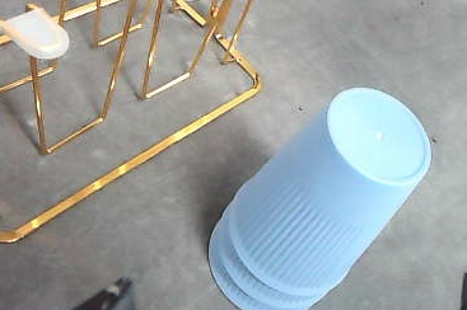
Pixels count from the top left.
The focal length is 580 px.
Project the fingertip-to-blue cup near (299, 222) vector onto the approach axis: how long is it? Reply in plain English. 6.1 inches in the pointing direction.
